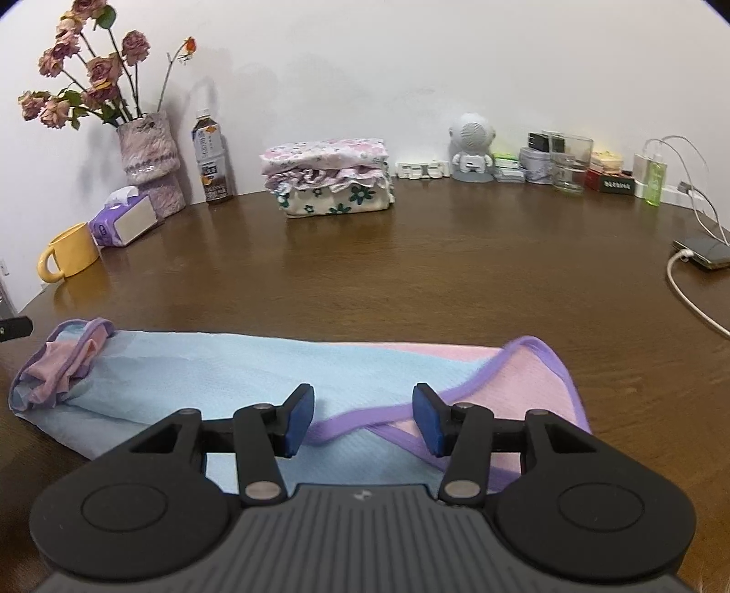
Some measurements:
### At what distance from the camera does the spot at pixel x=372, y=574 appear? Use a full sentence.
The distance from the camera to the spot at pixel x=372, y=574 comes out to 0.037 meters.

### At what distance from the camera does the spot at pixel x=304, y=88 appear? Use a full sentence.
The distance from the camera to the spot at pixel x=304, y=88 comes out to 0.577 meters.

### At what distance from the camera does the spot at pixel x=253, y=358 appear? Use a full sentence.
The distance from the camera to the spot at pixel x=253, y=358 comes out to 0.233 meters.

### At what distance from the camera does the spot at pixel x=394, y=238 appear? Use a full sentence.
The distance from the camera to the spot at pixel x=394, y=238 comes out to 0.389 meters.

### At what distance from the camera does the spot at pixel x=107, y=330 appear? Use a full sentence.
The distance from the camera to the spot at pixel x=107, y=330 comes out to 0.253 meters.

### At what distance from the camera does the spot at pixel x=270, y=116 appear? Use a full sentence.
The distance from the camera to the spot at pixel x=270, y=116 comes out to 0.612 meters.

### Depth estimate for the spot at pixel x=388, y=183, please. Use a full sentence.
The range from the camera to the spot at pixel x=388, y=183 is 0.449 meters.

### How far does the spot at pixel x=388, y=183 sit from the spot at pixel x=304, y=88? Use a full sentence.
The distance from the spot at pixel x=304, y=88 to the spot at pixel x=388, y=183 is 0.337 meters.

